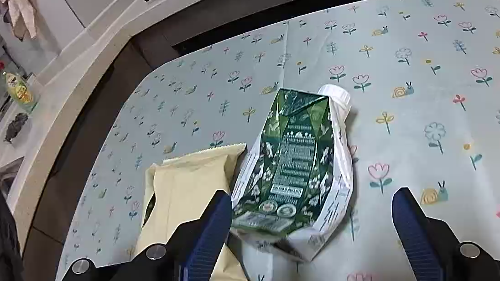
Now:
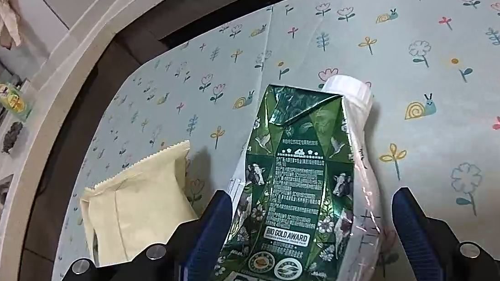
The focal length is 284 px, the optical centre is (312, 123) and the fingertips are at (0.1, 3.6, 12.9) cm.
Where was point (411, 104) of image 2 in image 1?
[396, 88]
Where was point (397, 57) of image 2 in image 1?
[387, 59]
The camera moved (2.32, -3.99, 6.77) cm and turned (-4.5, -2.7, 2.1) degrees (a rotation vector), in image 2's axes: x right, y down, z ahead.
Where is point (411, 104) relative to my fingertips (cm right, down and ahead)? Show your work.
Same point in image 1: (396, 88)
Lens distortion: small
Without the rotation = (396, 88) rotated by (4.5, 2.7, -2.1) degrees = (410, 61)
Disparity in y = 61 − 104 = -43 px
Pixels from centre = 61 − 123 = -62 px
Depth = (focal length × move down − pixels from centre × move ahead) ÷ disparity = (284 × (-3.99) − (-62) × 6.77) ÷ (-43) = (-1133.16 − (-419.74)) ÷ (-43) = -713.42 ÷ (-43) = 16.6 cm
Right of the camera ≈ 6.0 cm
Down from the camera ≈ -1.2 cm
Offset = (right, down, depth) − fingertips = (6.0, -1.2, 16.6) − (0.1, 3.6, 12.9) = (5.9, -4.8, 3.7) cm
Would the fingertips close on that exact spot? no
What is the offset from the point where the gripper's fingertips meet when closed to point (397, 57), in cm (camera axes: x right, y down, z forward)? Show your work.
Same point in image 1: (387, 59)
Lens distortion: small
Without the rotation = (387, 59) rotated by (4.5, 2.7, -2.1) degrees = (400, 31)
Disparity in y = 31 − 57 = -26 px
Pixels from centre = 31 − 123 = -92 px
Depth = (focal length × move down − pixels from centre × move ahead) ÷ disparity = (284 × (-3.99) − (-92) × 6.77) ÷ (-26) = (-1133.16 − (-622.84)) ÷ (-26) = -510.32 ÷ (-26) = 19.6 cm
Right of the camera ≈ 6.1 cm
Down from the camera ≈ -4.8 cm
Offset = (right, down, depth) − fingertips = (6.1, -4.8, 19.6) − (0.1, 3.6, 12.9) = (6.0, -8.4, 6.7) cm
Would the fingertips close on that exact spot? no
